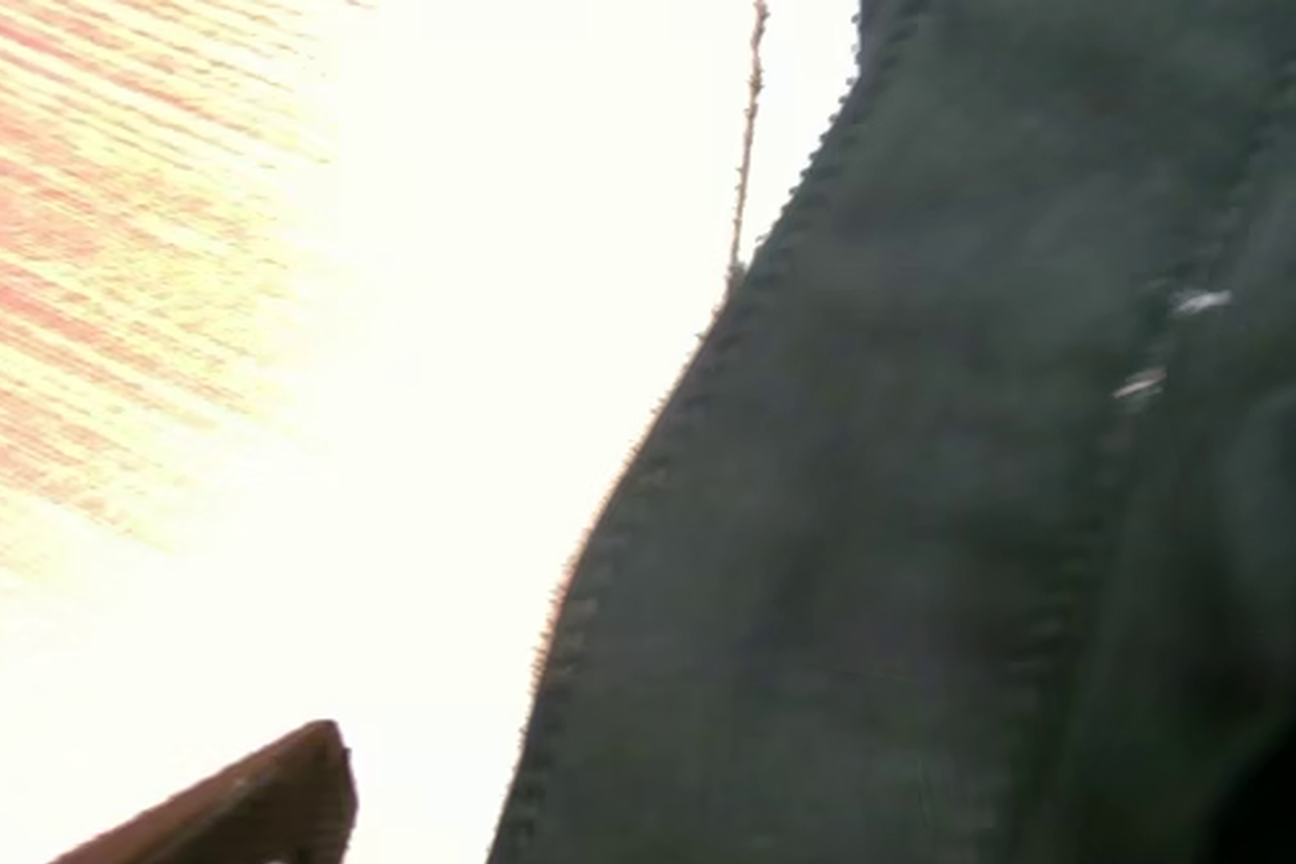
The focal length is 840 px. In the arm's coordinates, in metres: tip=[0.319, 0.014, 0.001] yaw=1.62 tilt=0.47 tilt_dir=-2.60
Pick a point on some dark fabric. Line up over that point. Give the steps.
Dark fabric: pixel (1111, 451)
Going straight down, the gripper lands at: (763, 735)
Offset right in the image ≈ 0.040 m
Offset up in the image ≈ 0.036 m
Image right, in the arm's axes = (cos(yaw), sin(yaw)) = (cos(1.62), sin(1.62)) = (-0.049, 0.999)
Image up, in the arm's axes = (-sin(yaw), cos(yaw)) = (-0.999, -0.049)
Move = offset right × image right + offset up × image up = 0.040 × (-0.049, 0.999) + 0.036 × (-0.999, -0.049) = (-0.038, 0.038) m
New position = tip + move = (0.319, 0.014) + (-0.038, 0.038) = (0.281, 0.052) m
Length of the move = √((-0.038)² + 0.038²) = 0.054 m
Already lined up (within 0.02 m)? 0.054 ≥ 0.02, so no
